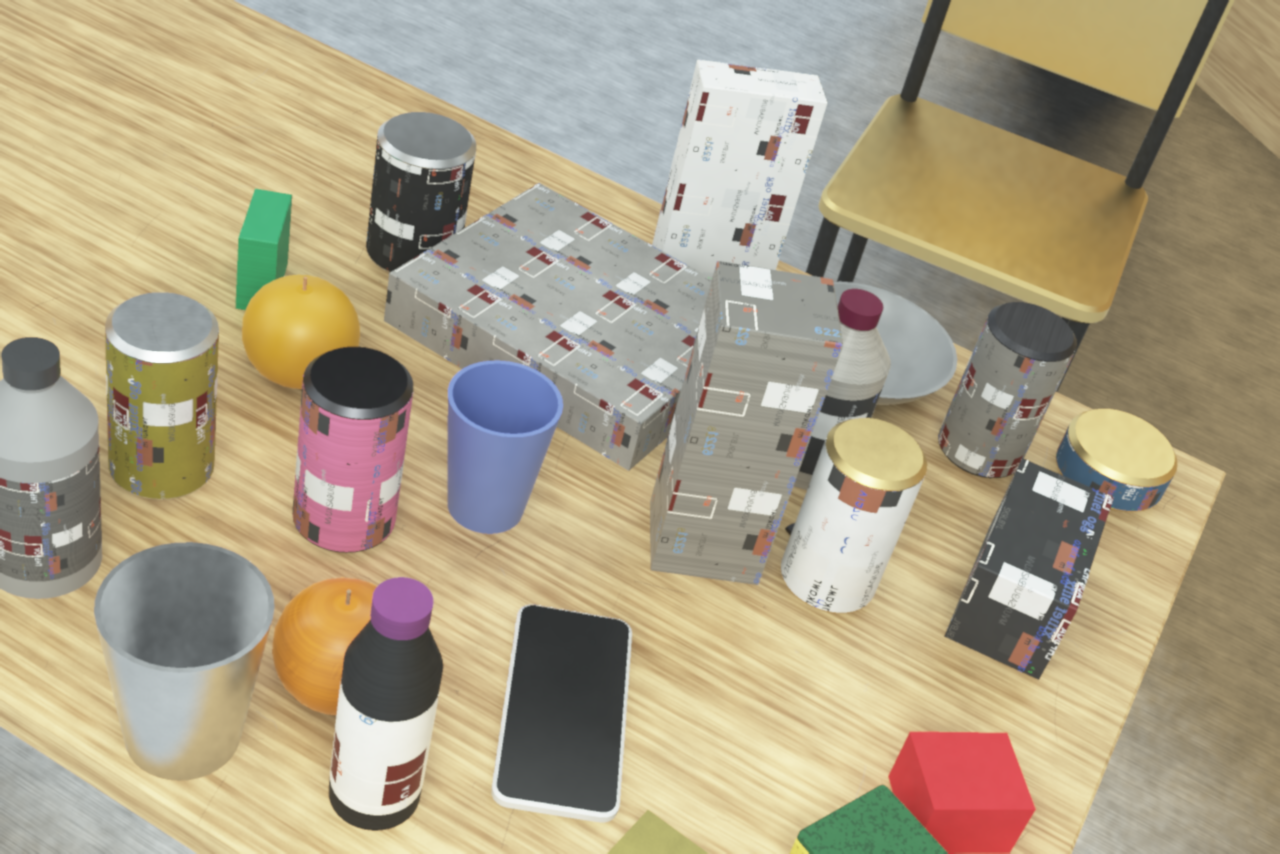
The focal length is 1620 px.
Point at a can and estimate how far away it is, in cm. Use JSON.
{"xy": [1118, 458], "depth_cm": 120.3}
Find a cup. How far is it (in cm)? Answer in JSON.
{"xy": [183, 629], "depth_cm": 89.6}
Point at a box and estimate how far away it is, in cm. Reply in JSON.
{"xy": [262, 243], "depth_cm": 114.9}
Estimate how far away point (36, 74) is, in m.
1.366
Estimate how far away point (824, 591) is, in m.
1.057
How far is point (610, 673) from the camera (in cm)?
98.7
